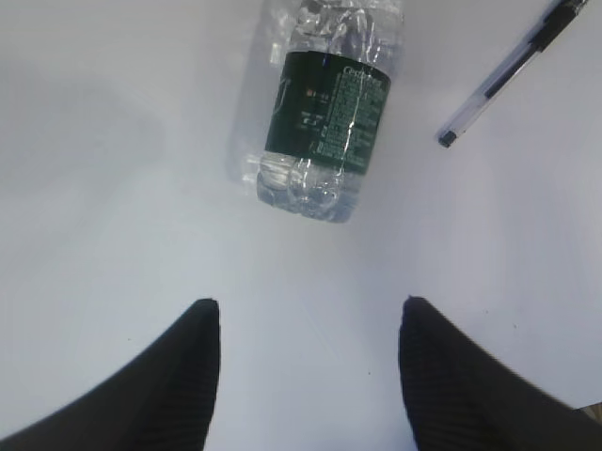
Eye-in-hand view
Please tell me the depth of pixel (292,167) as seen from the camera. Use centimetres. 23.7 centimetres.
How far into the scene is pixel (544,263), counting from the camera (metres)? 0.311 metres.
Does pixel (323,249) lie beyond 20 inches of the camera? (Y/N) N.
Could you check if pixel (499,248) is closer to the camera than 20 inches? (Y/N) Y.
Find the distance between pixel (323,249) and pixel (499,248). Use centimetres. 11.8 centimetres.
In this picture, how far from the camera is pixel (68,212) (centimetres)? 28.5 centimetres.
